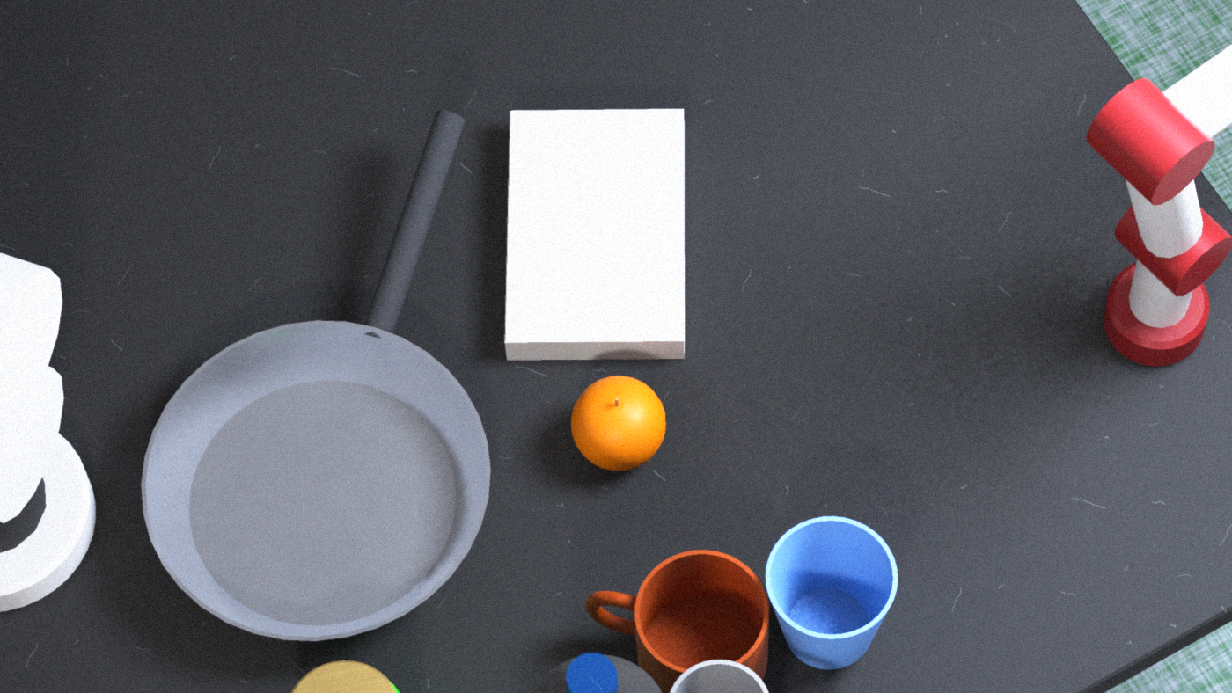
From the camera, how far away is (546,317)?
251.4 centimetres

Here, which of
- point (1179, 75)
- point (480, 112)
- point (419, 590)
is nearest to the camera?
point (419, 590)

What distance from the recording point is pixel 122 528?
8.158 ft

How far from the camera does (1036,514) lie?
247.0 cm

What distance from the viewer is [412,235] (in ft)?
8.25

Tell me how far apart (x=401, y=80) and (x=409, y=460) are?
309mm

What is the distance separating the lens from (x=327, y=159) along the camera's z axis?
2609mm

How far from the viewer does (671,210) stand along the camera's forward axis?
100.30 inches

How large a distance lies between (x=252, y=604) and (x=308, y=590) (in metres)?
0.04

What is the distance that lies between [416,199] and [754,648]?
1.373 ft

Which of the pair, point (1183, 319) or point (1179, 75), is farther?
point (1179, 75)

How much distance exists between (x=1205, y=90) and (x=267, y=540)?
2.352 feet

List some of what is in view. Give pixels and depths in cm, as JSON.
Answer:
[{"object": "pan", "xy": [323, 462], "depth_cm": 249.9}, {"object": "cup", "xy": [831, 589], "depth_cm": 244.6}]

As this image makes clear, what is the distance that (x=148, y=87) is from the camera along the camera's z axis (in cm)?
264.1

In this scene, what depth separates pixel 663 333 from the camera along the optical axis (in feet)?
8.22

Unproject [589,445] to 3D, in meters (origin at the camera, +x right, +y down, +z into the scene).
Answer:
(-0.018, 0.068, 2.455)

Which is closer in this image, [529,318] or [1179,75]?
[529,318]

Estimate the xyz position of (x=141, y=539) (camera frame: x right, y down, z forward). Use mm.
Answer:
(-330, 134, 2483)
